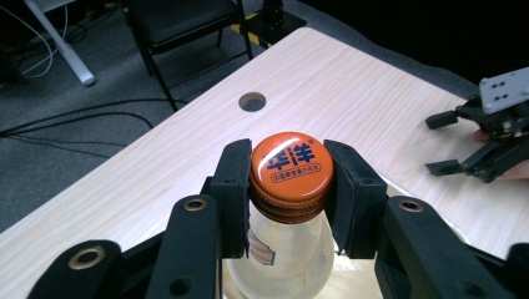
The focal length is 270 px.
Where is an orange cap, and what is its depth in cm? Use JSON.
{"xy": [291, 177], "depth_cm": 8.7}
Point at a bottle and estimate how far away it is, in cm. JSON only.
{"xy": [295, 256], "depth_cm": 10.8}
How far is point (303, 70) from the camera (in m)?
0.527
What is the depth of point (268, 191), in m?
0.085
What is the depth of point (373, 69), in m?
0.520
